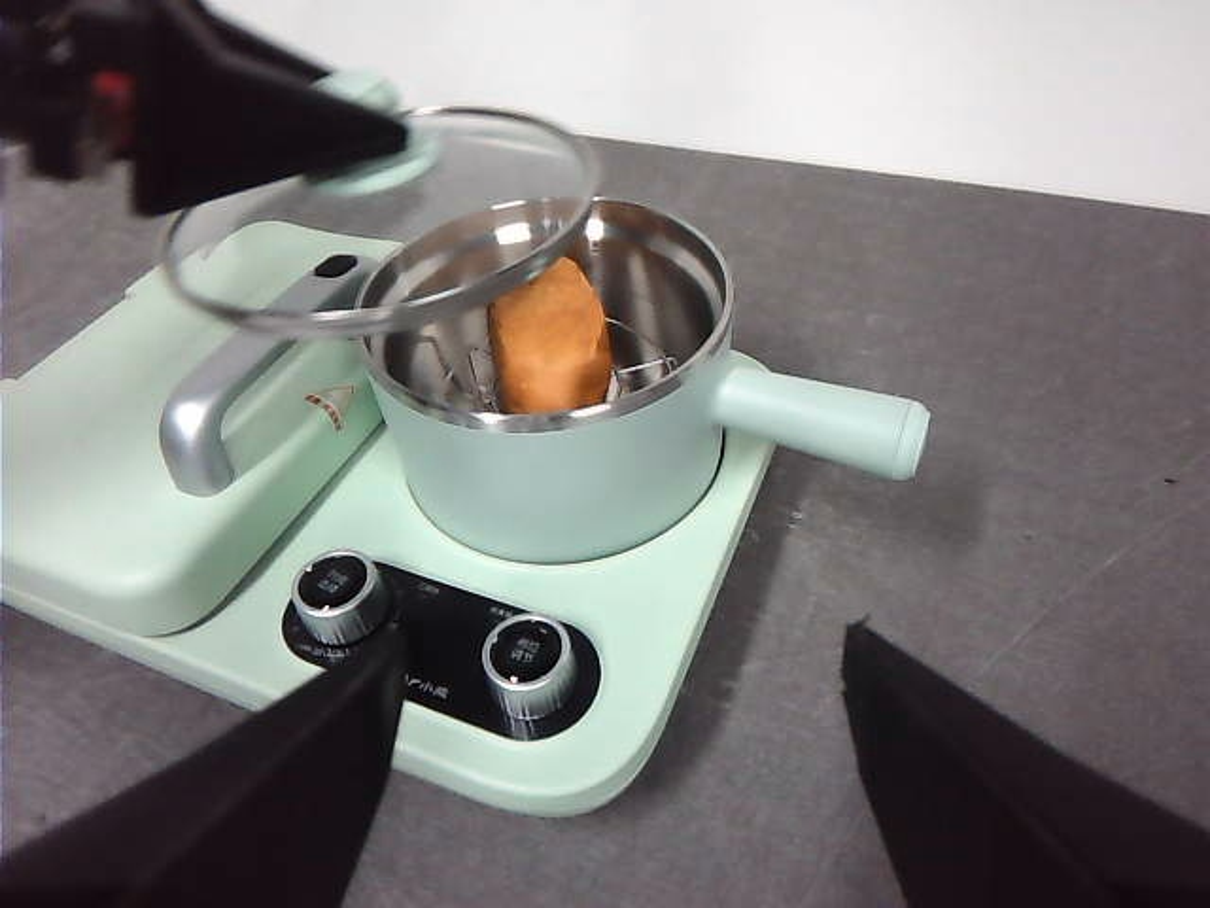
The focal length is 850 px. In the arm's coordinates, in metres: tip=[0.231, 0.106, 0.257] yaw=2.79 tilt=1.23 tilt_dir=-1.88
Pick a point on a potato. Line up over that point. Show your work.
Potato: at (551, 337)
Spot straight below the gripper: below the image
Gap right in the image: about -0.038 m
Gap up in the image: about 0.216 m
Image right, in the arm's axes = (cos(yaw), sin(yaw)) = (cos(2.79), sin(2.79)) = (-0.939, 0.344)
Image up, in the arm's axes = (-sin(yaw), cos(yaw)) = (-0.344, -0.939)
Move = gap right * image right + gap up * image up = -0.038 * (-0.939, 0.344) + 0.216 * (-0.344, -0.939) = (-0.039, -0.216) m
Goal = tip + move = (0.231, 0.106) + (-0.039, -0.216) = (0.192, -0.110) m
Length of the move = sqrt((-0.039)^2 + (-0.216)^2) = 0.219 m
Lined up already (within 0.02 m)? 0.219 >= 0.02, so no
